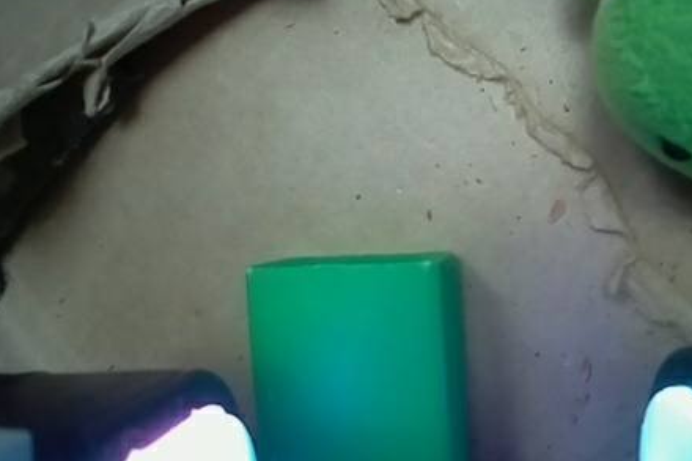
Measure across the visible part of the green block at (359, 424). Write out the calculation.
Real size ≈ 3.1 cm
Endpoints: (260, 429), (466, 420)
Apparent size = sqrt((466 - 260)^2 + (429 - 420)^2) = 206 px
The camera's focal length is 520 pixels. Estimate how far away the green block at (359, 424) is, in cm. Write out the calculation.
Distance from the camera = focal length * real size / apparent size = 520 * 3.1 / 206 = 7.8 cm
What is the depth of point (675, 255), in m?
0.081
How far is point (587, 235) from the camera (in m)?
0.083
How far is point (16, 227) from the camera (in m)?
0.099
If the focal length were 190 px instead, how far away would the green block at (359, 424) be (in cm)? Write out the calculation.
Distance from the camera = focal length * real size / apparent size = 190 * 3.1 / 206 = 2.9 cm
